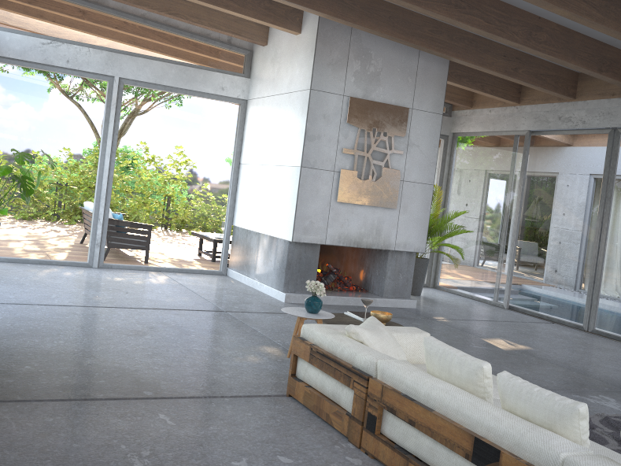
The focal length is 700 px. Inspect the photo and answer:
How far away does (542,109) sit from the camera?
10.3m

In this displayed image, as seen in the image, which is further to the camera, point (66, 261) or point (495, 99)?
point (495, 99)

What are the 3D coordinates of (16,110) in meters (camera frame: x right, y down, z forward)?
(-3.89, -1.62, 9.08)

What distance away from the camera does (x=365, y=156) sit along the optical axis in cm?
903

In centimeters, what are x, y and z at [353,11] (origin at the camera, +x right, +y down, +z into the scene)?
(51, -259, 808)

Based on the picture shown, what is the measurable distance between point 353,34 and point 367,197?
6.84 feet

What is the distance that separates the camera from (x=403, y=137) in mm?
9301

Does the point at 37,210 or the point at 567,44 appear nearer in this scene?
the point at 567,44

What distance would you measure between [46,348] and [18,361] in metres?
0.43

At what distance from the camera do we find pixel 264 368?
5.49m

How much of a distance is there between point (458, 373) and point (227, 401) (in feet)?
5.34

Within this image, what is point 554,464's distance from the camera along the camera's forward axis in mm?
2814

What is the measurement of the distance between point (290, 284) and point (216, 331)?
2.40 meters

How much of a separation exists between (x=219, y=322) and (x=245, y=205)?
3393 millimetres

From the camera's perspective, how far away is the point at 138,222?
997 centimetres

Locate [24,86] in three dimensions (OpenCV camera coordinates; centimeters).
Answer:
(-380, -193, 908)

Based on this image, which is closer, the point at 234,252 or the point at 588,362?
the point at 588,362

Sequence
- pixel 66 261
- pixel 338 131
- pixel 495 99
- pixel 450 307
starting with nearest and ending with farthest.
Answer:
pixel 338 131, pixel 66 261, pixel 450 307, pixel 495 99

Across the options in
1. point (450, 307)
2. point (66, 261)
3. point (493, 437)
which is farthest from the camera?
point (450, 307)

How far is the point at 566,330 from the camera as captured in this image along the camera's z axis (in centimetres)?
943

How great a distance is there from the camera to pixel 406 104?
9.27m

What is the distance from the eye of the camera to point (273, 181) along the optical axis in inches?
369

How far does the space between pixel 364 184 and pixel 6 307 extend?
458cm
